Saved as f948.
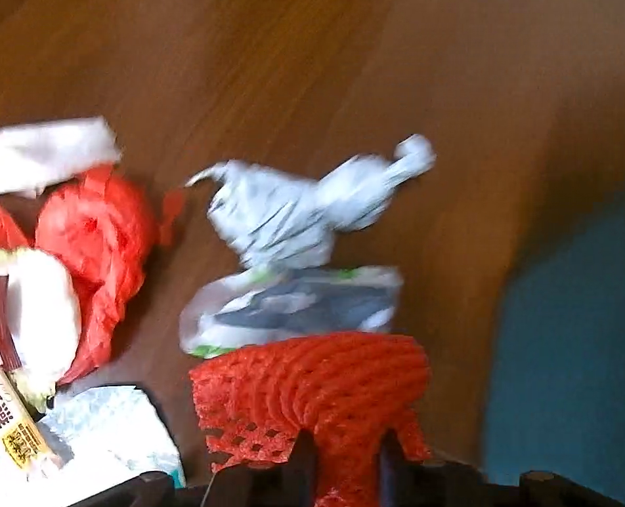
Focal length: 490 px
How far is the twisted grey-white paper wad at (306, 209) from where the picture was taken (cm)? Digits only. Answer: 32.6
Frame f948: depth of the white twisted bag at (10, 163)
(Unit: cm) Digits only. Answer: 27.7
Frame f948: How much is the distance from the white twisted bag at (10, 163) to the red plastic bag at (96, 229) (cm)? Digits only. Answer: 8.9
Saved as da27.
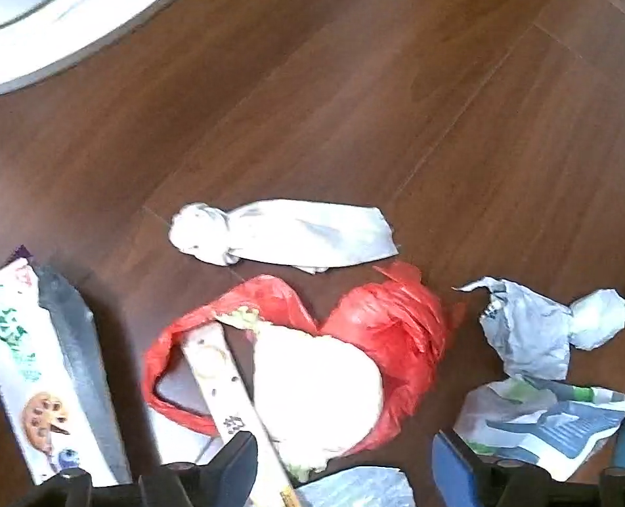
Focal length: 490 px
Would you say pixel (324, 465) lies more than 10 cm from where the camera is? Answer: Yes.
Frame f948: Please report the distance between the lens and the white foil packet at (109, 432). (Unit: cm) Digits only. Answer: 26.7
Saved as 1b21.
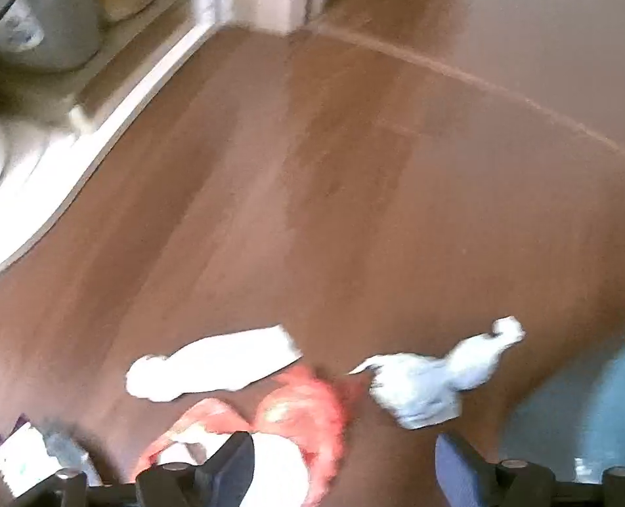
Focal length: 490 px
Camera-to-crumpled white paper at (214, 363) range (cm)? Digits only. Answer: 43.0
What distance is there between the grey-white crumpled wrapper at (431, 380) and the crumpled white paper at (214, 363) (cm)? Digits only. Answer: 19.7
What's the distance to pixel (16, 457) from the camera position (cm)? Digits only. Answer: 33.3
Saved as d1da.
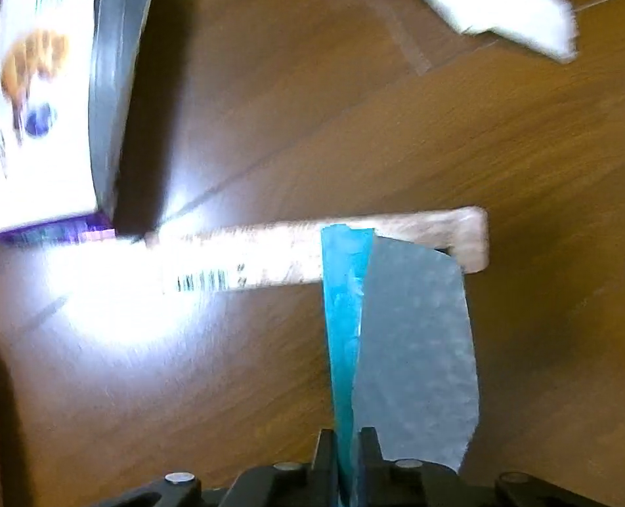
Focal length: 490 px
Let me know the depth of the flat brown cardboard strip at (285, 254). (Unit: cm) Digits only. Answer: 22.0
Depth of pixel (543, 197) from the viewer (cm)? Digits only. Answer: 23.1
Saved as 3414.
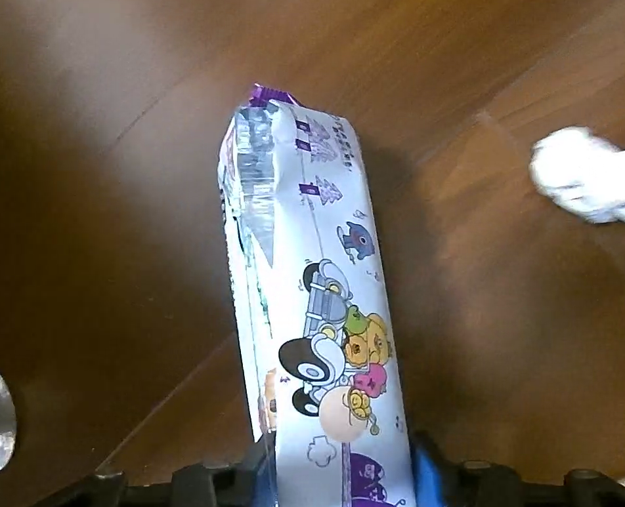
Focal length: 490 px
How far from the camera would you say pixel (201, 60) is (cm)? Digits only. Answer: 29.4
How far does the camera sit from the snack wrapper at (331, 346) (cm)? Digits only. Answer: 14.8
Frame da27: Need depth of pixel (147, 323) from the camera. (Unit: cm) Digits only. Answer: 31.5
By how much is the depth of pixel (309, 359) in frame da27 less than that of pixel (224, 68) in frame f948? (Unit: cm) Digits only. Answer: 5.3
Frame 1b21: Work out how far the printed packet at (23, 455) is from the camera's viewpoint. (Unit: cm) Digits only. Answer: 33.5
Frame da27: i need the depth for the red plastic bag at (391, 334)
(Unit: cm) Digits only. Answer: 29.2
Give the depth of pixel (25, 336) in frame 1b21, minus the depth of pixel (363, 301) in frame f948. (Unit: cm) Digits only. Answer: 12.4
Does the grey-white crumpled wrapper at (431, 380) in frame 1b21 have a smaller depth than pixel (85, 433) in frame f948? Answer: No.
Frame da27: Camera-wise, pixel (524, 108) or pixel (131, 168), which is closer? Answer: pixel (131, 168)
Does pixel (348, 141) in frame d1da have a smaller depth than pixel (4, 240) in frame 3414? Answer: Yes.
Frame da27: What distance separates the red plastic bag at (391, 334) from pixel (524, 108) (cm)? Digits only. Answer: 26.7
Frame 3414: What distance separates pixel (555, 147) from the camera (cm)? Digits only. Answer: 21.4
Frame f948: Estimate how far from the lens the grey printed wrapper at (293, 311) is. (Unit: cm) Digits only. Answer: 29.4
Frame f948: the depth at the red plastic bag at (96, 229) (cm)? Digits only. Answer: 26.5
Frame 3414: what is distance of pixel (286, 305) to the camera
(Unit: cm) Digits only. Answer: 15.2
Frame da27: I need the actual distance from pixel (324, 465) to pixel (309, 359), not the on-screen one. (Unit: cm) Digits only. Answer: 6.9
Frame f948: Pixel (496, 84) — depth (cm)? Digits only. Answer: 43.1
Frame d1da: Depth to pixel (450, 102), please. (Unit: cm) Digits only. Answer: 23.1
